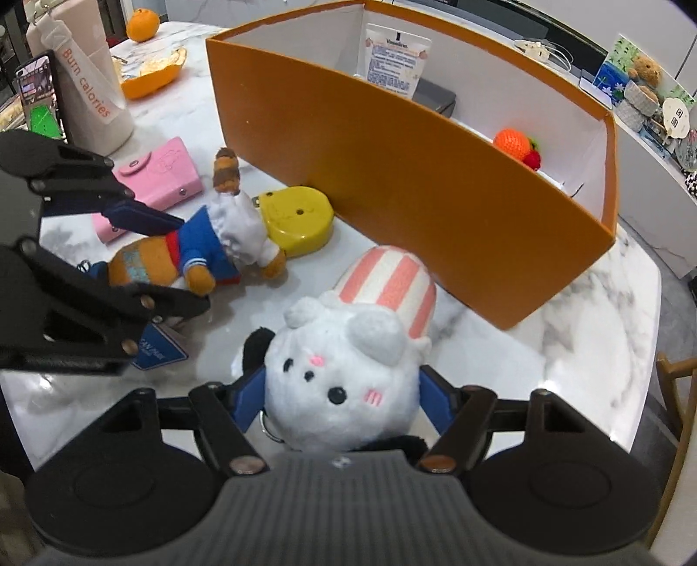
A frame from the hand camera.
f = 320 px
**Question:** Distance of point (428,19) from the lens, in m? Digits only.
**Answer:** 0.240

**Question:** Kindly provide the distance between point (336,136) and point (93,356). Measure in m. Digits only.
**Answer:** 0.171

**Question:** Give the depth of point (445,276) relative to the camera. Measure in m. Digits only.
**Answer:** 0.213

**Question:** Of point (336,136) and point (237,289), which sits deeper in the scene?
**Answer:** point (237,289)

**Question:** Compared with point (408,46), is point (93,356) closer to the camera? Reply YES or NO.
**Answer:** YES

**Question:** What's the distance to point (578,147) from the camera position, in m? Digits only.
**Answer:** 0.242

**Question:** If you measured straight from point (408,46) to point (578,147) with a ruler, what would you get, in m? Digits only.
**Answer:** 0.195

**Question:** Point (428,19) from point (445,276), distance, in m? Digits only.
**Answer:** 0.275

